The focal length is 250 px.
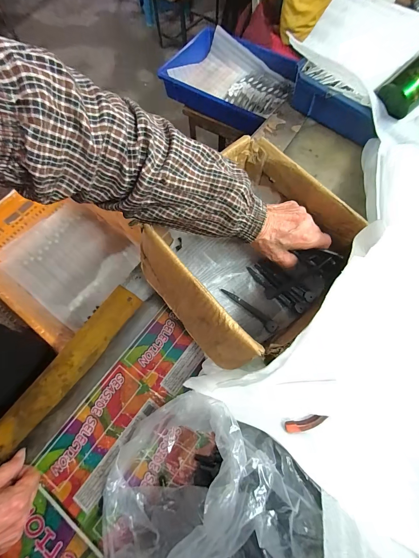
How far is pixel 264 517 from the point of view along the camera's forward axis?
9.95 inches

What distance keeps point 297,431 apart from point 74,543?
0.32m

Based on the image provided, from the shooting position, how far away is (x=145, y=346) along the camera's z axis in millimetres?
406

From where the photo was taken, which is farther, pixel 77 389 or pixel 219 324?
pixel 77 389

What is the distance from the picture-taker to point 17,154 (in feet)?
0.62

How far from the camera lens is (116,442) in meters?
0.36

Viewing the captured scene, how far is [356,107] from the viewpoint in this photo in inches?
19.27

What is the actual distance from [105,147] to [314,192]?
0.27 meters

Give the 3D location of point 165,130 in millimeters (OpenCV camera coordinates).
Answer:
(-46, -155, 265)

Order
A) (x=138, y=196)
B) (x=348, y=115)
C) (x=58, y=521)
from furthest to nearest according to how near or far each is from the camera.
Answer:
(x=348, y=115) > (x=58, y=521) > (x=138, y=196)

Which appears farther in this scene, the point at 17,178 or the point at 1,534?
the point at 1,534

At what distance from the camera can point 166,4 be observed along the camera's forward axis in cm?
182.3

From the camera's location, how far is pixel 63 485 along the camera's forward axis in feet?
1.14

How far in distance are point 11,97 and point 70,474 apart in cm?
43.5

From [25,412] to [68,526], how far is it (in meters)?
0.16

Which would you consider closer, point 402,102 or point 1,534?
point 1,534

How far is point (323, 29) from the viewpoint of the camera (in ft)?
1.65

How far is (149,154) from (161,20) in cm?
252.8

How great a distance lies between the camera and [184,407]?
0.34 metres

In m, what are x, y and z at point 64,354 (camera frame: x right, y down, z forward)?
(-0.229, 0.119, 0.404)

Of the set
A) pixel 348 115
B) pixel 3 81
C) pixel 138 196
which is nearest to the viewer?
pixel 3 81

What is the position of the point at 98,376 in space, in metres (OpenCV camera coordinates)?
(-0.171, 0.151, 0.392)

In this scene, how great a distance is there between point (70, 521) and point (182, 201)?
43.6cm
